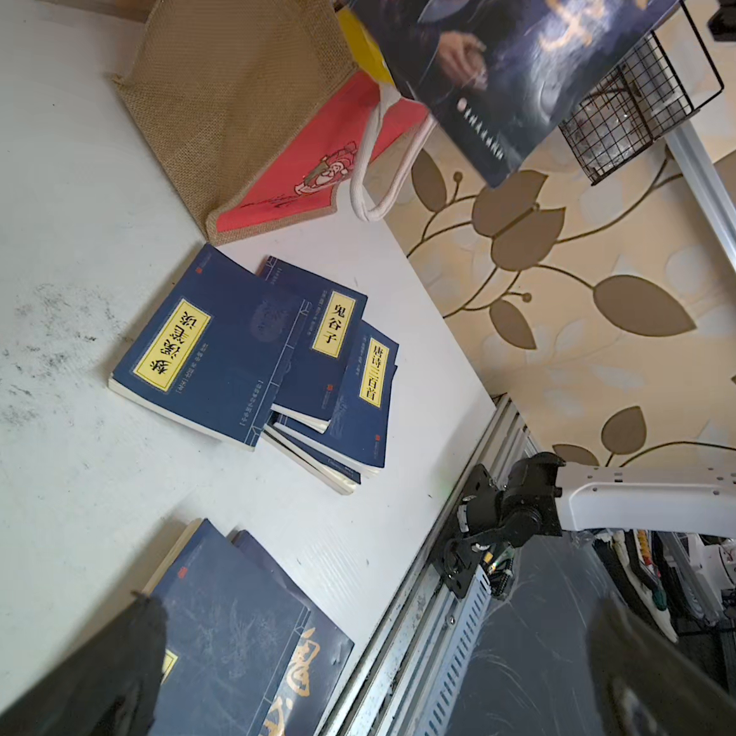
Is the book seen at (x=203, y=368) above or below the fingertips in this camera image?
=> above
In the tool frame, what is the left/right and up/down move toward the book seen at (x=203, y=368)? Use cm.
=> 16 centimetres left, 8 centimetres down
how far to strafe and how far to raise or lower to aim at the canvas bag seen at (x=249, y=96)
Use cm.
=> 12 centimetres left, 13 centimetres up
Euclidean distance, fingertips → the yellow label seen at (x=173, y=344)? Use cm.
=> 35 centimetres
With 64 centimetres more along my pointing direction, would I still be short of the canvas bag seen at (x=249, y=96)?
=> no
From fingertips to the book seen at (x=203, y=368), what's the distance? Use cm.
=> 34 centimetres
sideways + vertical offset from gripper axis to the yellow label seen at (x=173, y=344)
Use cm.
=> 18 centimetres left, 6 centimetres down
